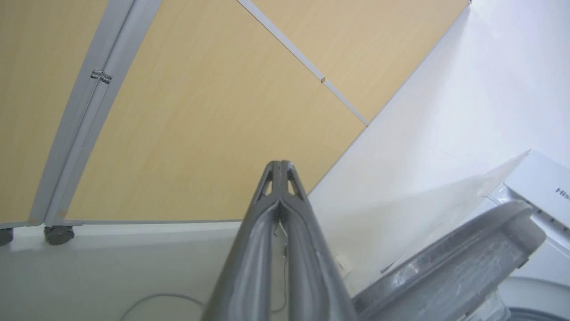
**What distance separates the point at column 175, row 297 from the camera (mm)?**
~648mm

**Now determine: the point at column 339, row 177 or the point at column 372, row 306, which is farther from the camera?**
The point at column 339, row 177

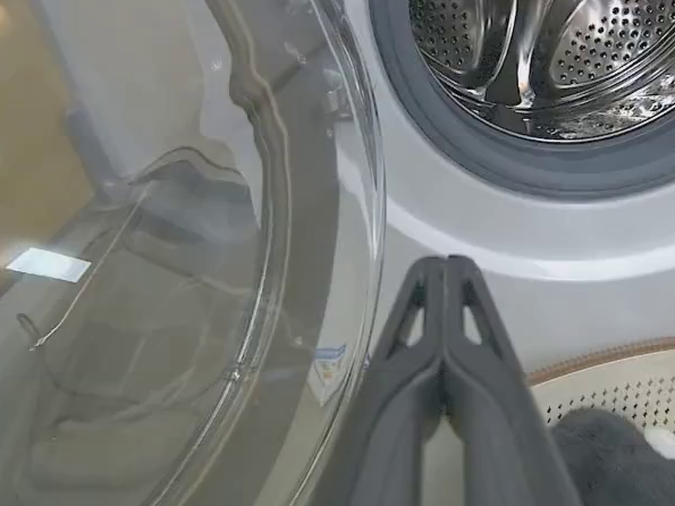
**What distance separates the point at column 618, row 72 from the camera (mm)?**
~706mm

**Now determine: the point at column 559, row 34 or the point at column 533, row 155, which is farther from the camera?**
The point at column 559, row 34

